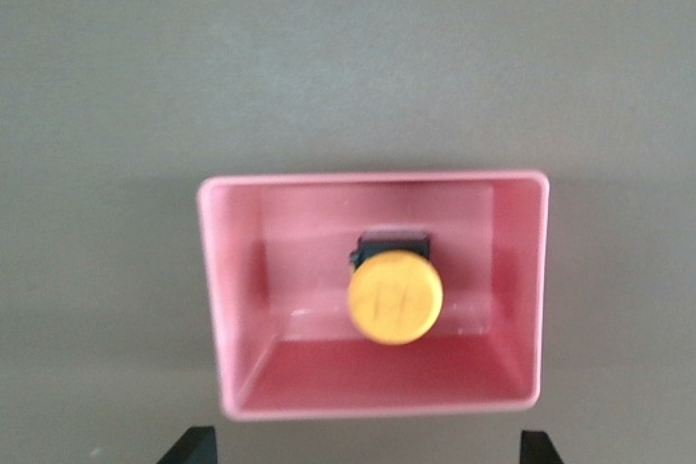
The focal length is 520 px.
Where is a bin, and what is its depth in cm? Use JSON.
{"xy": [232, 334], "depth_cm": 23.2}
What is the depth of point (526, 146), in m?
0.28
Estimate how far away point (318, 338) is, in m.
0.30
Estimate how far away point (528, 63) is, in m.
0.27
